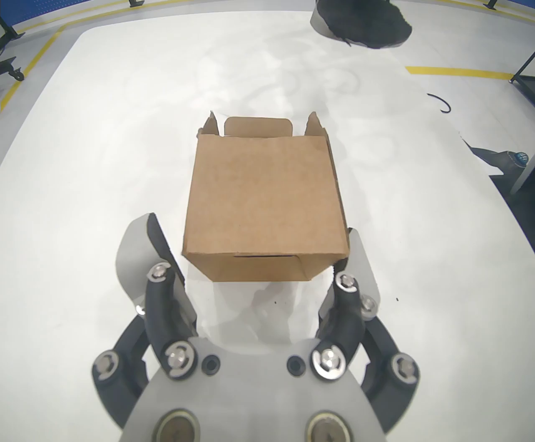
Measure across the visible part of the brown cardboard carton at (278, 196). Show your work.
Real span ≈ 8.0 cm
Edges: (189, 197), (339, 196)
Span in the image = √((339 − 189)² + (197 − 196)²) = 150 px
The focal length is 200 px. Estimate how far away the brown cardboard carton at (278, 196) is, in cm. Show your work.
Depth = focal length × real span / span in the image = 200 × 8.0 / 150 = 10.7 cm
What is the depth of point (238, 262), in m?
0.11
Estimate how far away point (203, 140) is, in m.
0.12
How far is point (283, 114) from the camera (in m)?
0.25
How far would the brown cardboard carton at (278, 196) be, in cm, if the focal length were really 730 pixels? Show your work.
Depth = focal length × real span / span in the image = 730 × 8.0 / 150 = 38.9 cm
